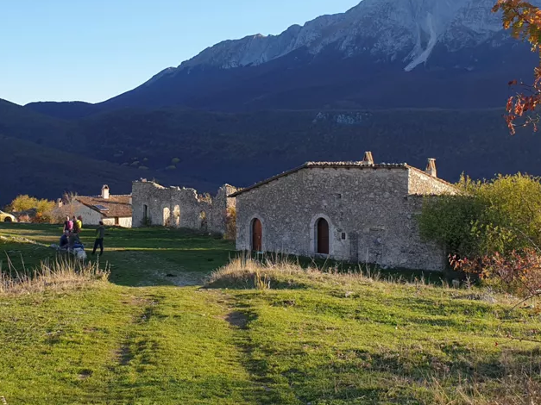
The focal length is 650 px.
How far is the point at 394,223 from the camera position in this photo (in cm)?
2394

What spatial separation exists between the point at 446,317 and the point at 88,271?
8.89 m

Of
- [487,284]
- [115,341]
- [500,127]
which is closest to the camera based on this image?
[115,341]

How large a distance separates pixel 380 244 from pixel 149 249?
8550mm

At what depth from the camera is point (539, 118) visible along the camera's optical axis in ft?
15.2

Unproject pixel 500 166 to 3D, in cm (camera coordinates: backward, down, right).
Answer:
(-6630, -356, 2275)

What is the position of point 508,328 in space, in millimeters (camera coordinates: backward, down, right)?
(-11173, 2098, 3940)

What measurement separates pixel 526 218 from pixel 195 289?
11489mm

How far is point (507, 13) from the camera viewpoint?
183 inches

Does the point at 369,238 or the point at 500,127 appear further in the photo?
the point at 500,127

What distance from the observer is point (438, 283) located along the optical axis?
20795 millimetres

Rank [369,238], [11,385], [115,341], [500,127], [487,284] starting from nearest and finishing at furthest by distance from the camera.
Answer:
[11,385] → [115,341] → [487,284] → [369,238] → [500,127]

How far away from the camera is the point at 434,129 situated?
77.7 metres

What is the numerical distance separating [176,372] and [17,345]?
2571mm

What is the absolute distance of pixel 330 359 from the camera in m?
8.55

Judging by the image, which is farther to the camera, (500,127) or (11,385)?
(500,127)

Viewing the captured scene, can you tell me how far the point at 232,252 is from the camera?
2587 cm

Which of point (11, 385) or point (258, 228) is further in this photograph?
point (258, 228)

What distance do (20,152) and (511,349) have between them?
75032 millimetres

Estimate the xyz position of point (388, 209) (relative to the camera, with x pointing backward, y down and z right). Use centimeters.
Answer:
(-2402, 26, 426)

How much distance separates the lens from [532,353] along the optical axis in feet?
29.1

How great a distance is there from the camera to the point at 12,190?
6523 cm

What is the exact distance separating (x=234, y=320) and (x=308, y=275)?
213 inches
